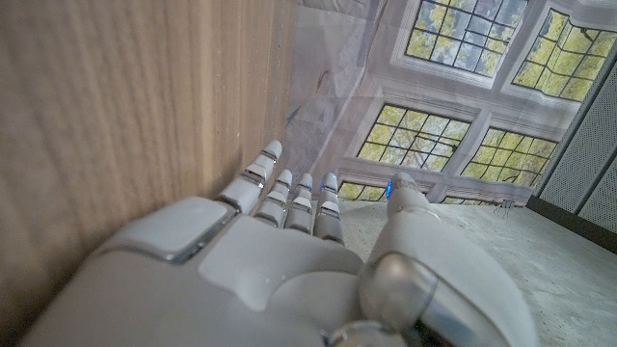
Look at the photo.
What is the distance between the camera and point (204, 223)?
1: 0.036 m 2: 0.071 m 3: 0.018 m
=> 2
What is the distance between the camera and point (265, 237)?
1: 0.033 m 2: 0.072 m 3: 0.015 m
=> 2
What is the distance between the camera and point (358, 65)?
1: 1.242 m 2: 0.832 m 3: 0.558 m
=> 3
What is the distance between the camera and point (528, 194)?
1: 0.780 m 2: 1.651 m
=> 1
What is the distance between the camera and point (281, 280)?
1: 0.060 m 2: 0.099 m
=> 1
